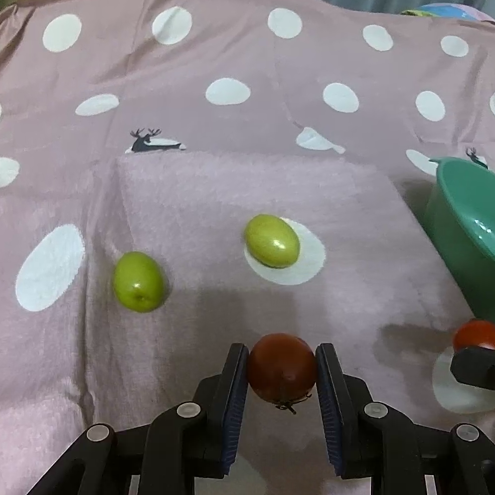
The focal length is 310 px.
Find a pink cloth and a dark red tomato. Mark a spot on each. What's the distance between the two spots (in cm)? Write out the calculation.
Pink cloth: pixel (197, 97), depth ~ 39.3 cm
Dark red tomato: pixel (281, 367), depth ~ 10.6 cm
Gap in the image plane ~ 32.3 cm
Depth gap = 39.3 - 10.6 = 28.7 cm
Total distance = sqrt(gap in the image plane**2 + depth gap**2) = sqrt(32.3**2 + 28.7**2) = 43.2 cm
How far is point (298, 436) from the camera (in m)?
0.166
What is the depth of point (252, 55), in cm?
42.0
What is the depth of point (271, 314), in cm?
21.5
